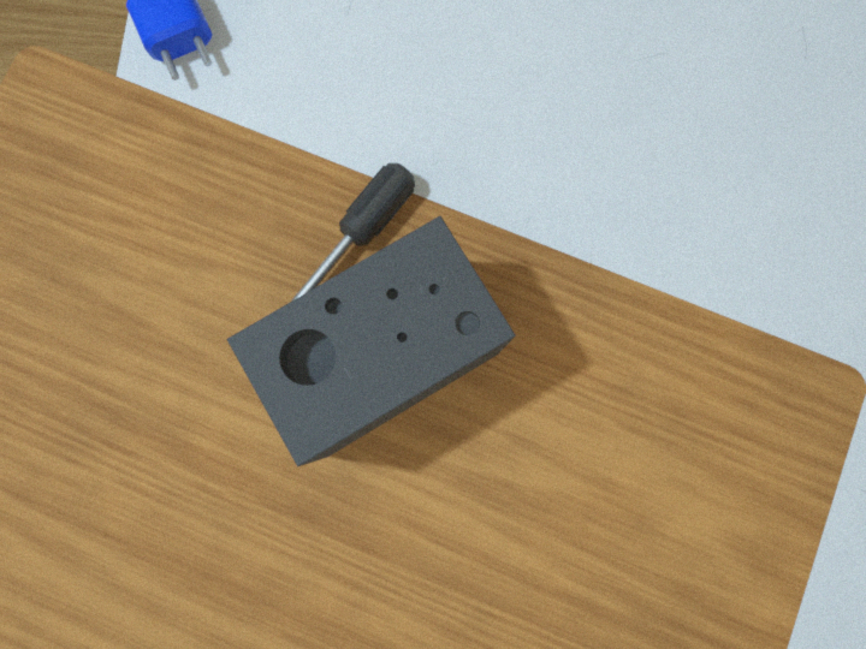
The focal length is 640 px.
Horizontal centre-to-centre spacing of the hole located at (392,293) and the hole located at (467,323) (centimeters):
3.3
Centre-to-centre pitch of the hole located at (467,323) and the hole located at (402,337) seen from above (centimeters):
2.7
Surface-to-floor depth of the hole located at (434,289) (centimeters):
0.4
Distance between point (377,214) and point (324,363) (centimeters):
9.2
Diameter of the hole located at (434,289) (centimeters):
0.5
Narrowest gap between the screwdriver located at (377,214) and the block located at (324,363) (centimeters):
0.8
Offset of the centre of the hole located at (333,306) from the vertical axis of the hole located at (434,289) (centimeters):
4.2
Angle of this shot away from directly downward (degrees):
9
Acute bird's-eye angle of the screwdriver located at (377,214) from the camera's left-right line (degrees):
52
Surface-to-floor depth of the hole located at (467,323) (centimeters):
0.4
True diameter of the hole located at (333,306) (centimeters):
0.7
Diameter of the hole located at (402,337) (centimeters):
0.4
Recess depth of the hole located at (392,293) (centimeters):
0.7
